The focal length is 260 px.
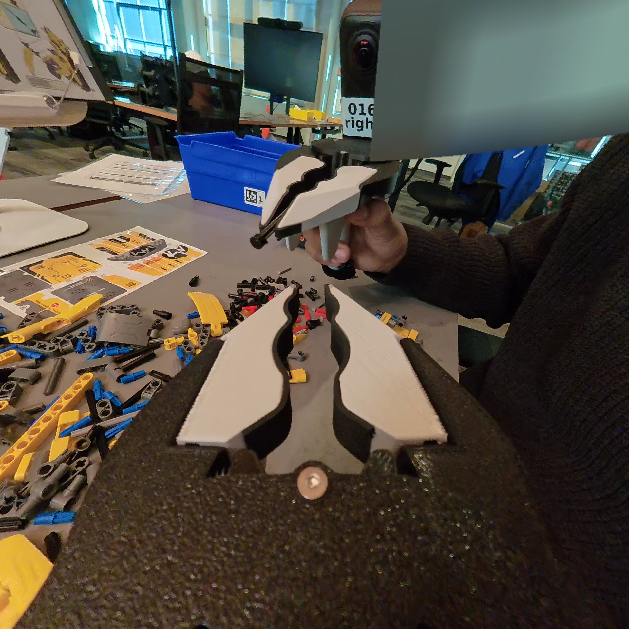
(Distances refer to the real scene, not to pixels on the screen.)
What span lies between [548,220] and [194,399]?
39.1 centimetres

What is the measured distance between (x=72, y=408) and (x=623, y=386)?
0.334 m

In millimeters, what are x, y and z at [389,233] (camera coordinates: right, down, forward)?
(72, -78, 255)

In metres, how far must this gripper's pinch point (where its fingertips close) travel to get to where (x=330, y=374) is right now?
0.108

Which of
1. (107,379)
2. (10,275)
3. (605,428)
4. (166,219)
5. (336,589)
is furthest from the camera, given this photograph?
(166,219)

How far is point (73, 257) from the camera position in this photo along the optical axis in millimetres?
310

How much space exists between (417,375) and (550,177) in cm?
540.7

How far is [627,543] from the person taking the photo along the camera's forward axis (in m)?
0.130

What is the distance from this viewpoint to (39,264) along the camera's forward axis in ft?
0.954

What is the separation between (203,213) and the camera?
477 millimetres

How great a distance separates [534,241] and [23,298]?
0.531 metres

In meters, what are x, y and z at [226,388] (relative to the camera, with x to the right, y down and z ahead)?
(-0.026, 0.021, 0.076)

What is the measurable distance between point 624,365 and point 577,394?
3.1 centimetres

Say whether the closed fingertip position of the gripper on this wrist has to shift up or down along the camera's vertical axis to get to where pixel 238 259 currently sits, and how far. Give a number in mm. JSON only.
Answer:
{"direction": "up", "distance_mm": 63}

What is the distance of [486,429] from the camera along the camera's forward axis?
0.217 ft

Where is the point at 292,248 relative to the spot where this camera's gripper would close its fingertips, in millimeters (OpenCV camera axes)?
(-18, -39, 63)

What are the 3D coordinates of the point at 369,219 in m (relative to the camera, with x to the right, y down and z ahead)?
(0.046, -0.081, 0.224)

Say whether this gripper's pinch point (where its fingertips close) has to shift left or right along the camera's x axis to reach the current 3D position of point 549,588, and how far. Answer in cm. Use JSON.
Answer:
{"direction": "right", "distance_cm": 3.7}

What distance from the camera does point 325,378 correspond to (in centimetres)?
23.1

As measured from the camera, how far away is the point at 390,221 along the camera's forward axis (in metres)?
0.245

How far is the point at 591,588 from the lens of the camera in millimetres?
133

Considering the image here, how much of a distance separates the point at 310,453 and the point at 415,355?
12.8 cm

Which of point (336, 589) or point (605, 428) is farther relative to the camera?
point (605, 428)

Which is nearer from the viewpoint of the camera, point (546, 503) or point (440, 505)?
point (440, 505)

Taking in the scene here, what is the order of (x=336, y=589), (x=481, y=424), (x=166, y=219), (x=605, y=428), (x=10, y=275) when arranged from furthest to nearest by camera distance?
(x=166, y=219) → (x=10, y=275) → (x=605, y=428) → (x=481, y=424) → (x=336, y=589)

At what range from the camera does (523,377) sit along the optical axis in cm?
22.0

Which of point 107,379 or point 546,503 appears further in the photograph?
point 107,379
